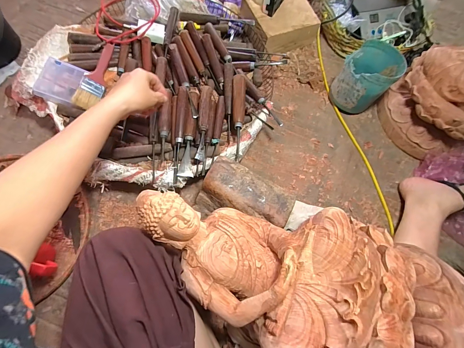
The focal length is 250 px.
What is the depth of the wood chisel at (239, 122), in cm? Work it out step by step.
Edge pixels: (239, 74), (236, 161)
Actual size ≈ 18.2 cm
Apparent size = √((239 − 236)² + (161 − 74)²) = 87 px
Distance from the camera = focal length × actual size / apparent size = 250 × 18.2 / 87 = 52.3 cm
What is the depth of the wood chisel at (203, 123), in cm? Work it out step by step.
Edge pixels: (206, 85), (200, 161)
Actual size ≈ 15.6 cm
Apparent size = √((206 − 200)² + (161 − 85)²) = 76 px
Distance from the camera = focal length × actual size / apparent size = 250 × 15.6 / 76 = 51.3 cm
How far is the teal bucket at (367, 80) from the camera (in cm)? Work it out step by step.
Edge pixels: (334, 104), (395, 47)
Actual size ≈ 19.4 cm
Apparent size = √((395 − 334)² + (104 − 47)²) = 83 px
Distance from the camera = focal length × actual size / apparent size = 250 × 19.4 / 83 = 58.4 cm
